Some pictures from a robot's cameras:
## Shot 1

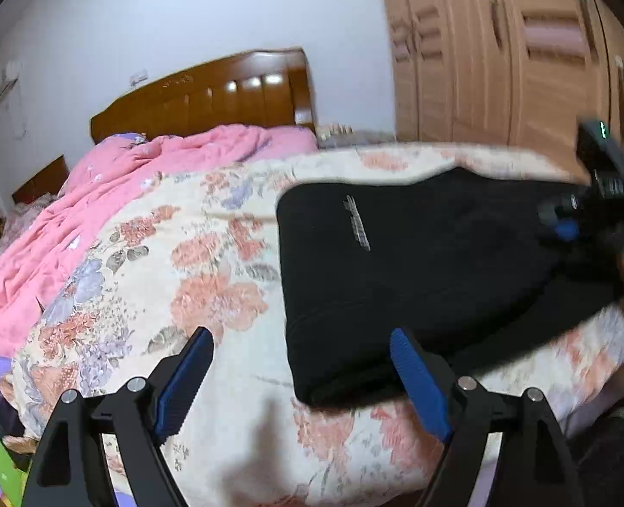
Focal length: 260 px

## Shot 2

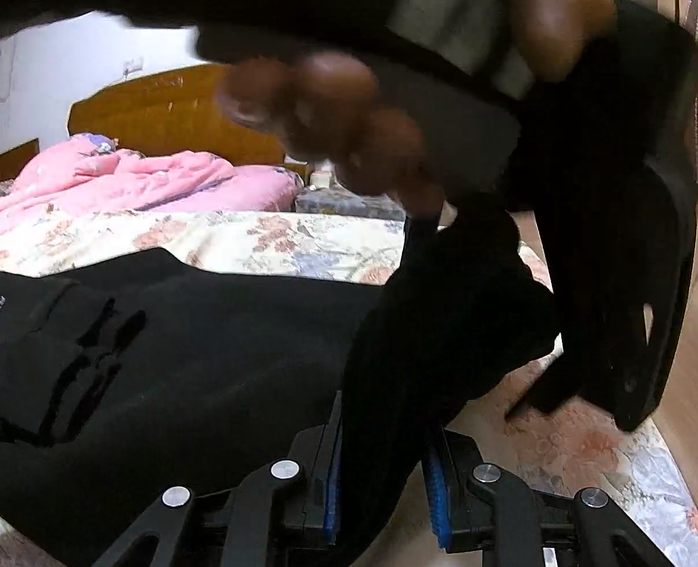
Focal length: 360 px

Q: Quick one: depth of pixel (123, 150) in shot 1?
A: 1.161 m
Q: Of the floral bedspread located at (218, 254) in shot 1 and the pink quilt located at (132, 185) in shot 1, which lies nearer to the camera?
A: The floral bedspread
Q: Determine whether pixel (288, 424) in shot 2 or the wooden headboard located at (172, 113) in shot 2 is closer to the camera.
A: Pixel (288, 424) in shot 2
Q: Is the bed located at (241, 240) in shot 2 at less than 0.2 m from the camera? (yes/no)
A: No
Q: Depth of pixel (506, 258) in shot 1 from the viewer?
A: 0.167 m
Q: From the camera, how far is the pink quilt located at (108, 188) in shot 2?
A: 1.002 m
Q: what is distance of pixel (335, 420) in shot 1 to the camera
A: 0.139 m
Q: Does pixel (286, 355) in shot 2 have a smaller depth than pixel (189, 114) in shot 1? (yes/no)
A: Yes
